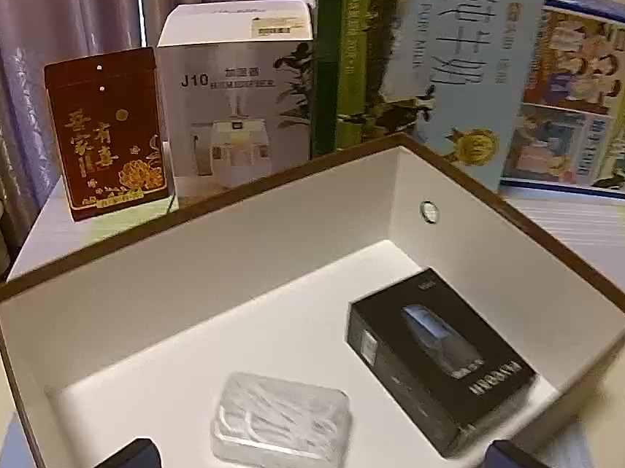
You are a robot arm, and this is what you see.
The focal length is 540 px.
Could you tell me the width of the shaver box @ (452, 372)? No need to be exact. Tell me briefly.

Looks like 9 centimeters.

Tell me how far into the scene the shaver box @ (452, 372) sits, measured from the camera. No need to be exact. Tell me briefly.

About 36 centimeters from the camera.

